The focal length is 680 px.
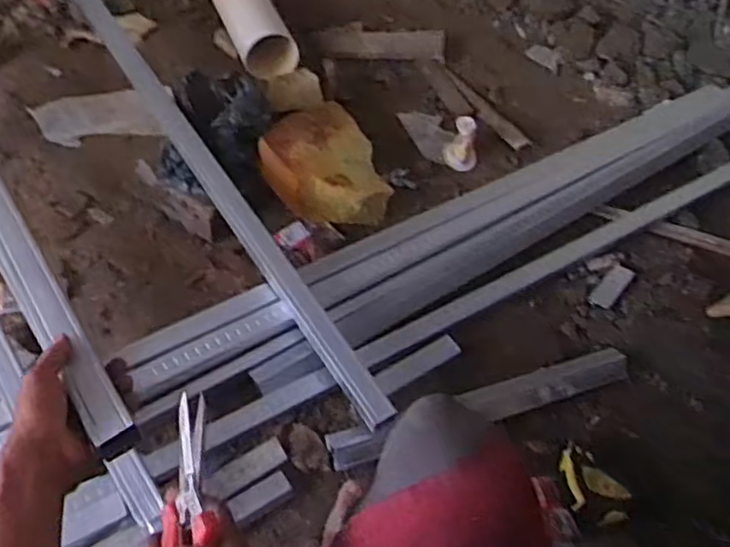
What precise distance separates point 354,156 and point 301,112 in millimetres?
169

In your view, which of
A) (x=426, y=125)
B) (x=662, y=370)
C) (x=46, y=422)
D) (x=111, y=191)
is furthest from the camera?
(x=426, y=125)

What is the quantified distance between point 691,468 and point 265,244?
66.7cm

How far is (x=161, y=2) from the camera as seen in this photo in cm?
163.9

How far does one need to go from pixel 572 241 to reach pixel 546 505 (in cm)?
55.2

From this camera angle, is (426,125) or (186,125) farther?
(426,125)

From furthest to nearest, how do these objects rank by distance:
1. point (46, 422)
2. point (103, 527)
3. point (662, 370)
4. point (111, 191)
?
point (111, 191)
point (662, 370)
point (103, 527)
point (46, 422)

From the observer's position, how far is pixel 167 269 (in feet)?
3.71

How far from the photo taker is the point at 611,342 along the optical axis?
1.07 meters

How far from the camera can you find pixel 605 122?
1.48 metres

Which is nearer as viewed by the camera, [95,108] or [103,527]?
[103,527]

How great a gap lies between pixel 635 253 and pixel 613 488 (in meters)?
0.50

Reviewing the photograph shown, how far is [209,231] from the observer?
3.887ft

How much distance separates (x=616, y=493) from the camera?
0.87m

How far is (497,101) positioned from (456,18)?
264mm

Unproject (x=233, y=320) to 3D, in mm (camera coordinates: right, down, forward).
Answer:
(-193, 69, 996)

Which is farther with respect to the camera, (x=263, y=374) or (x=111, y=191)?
(x=111, y=191)

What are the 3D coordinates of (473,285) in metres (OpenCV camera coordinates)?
(0.210, 0.024, 1.305)

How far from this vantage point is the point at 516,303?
1124 mm

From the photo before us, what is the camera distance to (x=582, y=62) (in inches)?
60.06

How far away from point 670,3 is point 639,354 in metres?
1.09

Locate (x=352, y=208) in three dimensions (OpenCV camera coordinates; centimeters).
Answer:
(-2.1, -11.0, 115.6)

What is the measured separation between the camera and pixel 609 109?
1.48 metres
